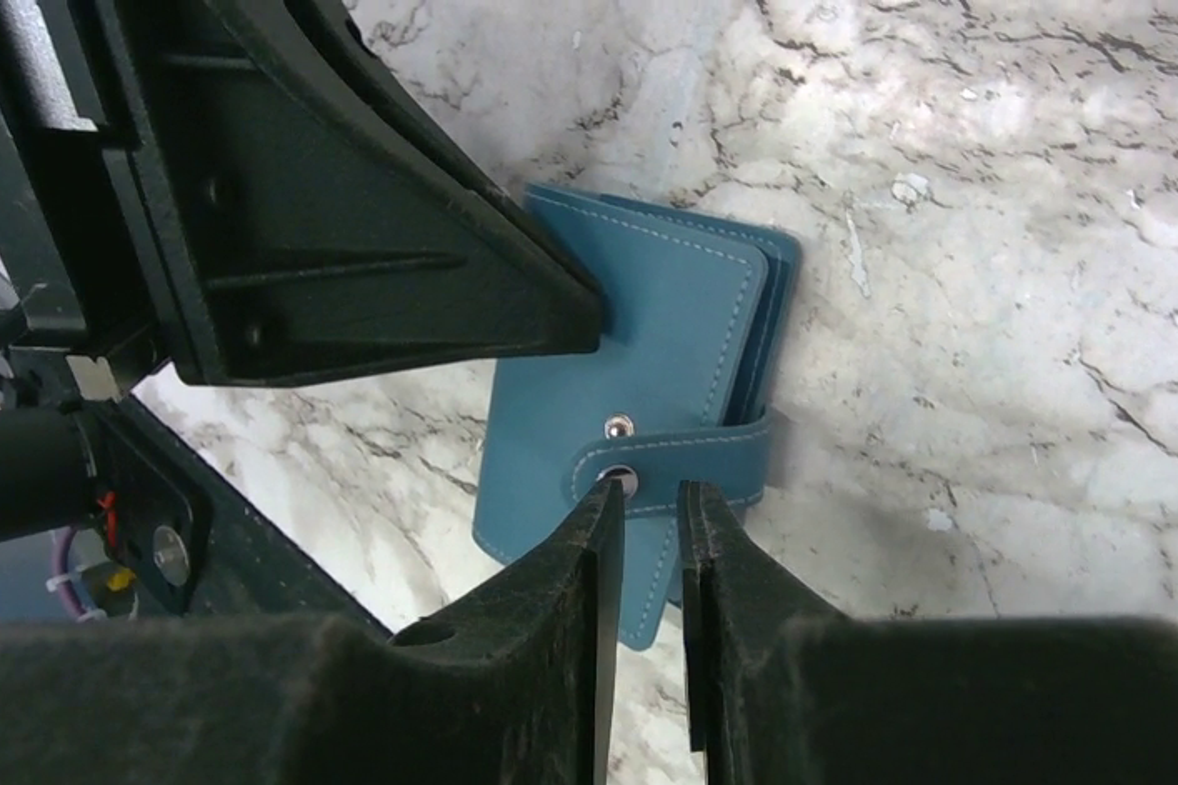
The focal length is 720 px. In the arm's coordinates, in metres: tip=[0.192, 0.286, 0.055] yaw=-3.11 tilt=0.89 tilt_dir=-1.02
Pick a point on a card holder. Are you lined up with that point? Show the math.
Card holder: at (638, 412)
Where the gripper would land, going straight down: (746, 455)
Offset right in the image ≈ -0.020 m
Offset up in the image ≈ 0.013 m
Image right, in the arm's axes = (cos(yaw), sin(yaw)) = (cos(-3.11), sin(-3.11)) = (-1.000, -0.032)
Image up, in the arm's axes = (-sin(yaw), cos(yaw)) = (0.032, -1.000)
Move = offset right * image right + offset up * image up = -0.020 * (-1.000, -0.032) + 0.013 * (0.032, -1.000) = (0.020, -0.012) m
New position = tip + move = (0.192, 0.286) + (0.020, -0.012) = (0.212, 0.274) m
Distance to move = sqrt(0.020^2 + (-0.012)^2) = 0.023 m
Lined up (within 0.02 m)? 0.023 >= 0.02, so no
